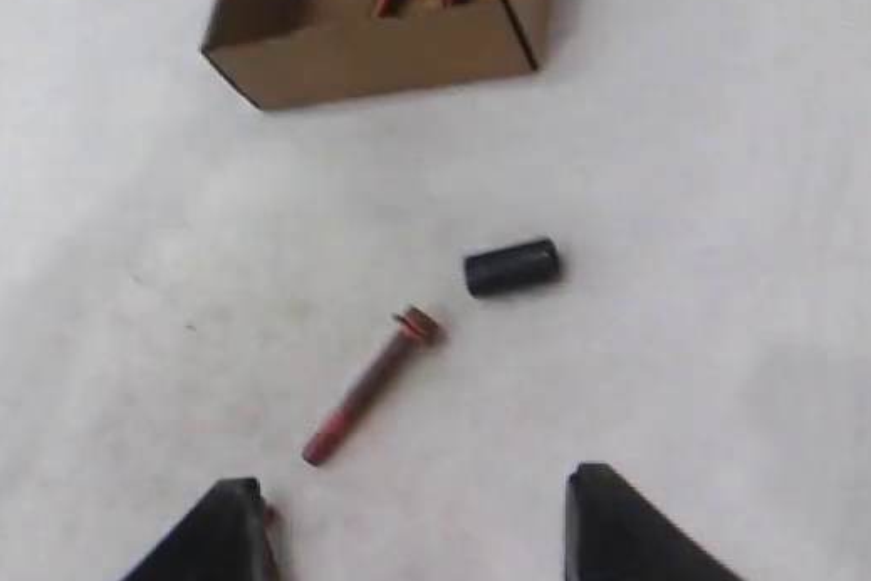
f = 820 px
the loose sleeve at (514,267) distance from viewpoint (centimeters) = 33.6
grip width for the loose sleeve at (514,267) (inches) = 0.7
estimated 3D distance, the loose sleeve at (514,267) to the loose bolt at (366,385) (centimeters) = 7.8
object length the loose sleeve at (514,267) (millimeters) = 39
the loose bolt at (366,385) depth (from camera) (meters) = 0.344
